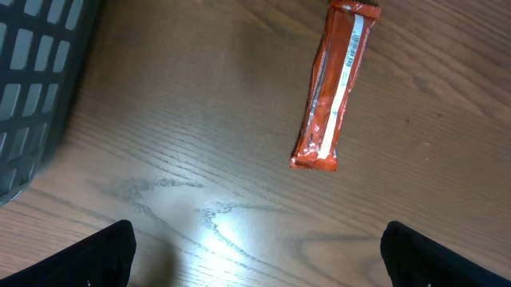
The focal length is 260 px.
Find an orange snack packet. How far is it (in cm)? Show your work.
Location: (352, 17)
Opposite edges: (312, 78), (351, 89)
Apparent size = √((351 - 312)² + (89 - 78)²) = 41 px
Physical size ≈ 4.1 cm
Depth = focal length × physical size / apparent size = 260 × 4.1 / 41 = 26.0 cm
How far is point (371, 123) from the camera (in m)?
0.292
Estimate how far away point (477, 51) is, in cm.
28.4
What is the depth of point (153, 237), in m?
0.300
